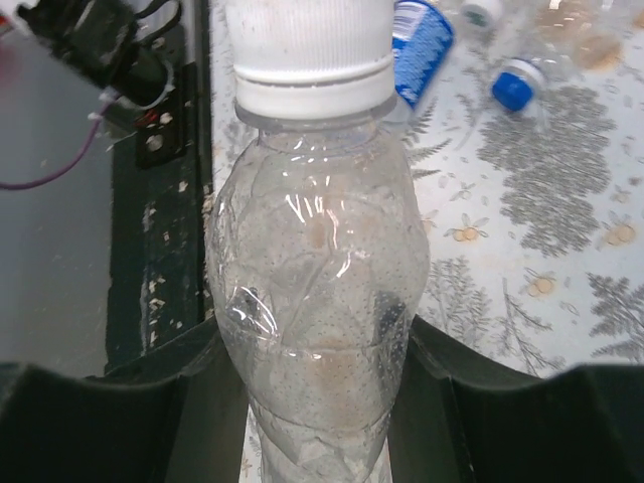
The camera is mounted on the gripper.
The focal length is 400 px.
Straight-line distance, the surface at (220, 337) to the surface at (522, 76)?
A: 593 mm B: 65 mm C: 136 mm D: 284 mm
D
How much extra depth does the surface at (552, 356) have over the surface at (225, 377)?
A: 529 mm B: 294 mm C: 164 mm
C
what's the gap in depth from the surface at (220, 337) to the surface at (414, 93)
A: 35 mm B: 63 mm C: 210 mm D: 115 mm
C
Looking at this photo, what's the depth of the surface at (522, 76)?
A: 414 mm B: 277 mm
B
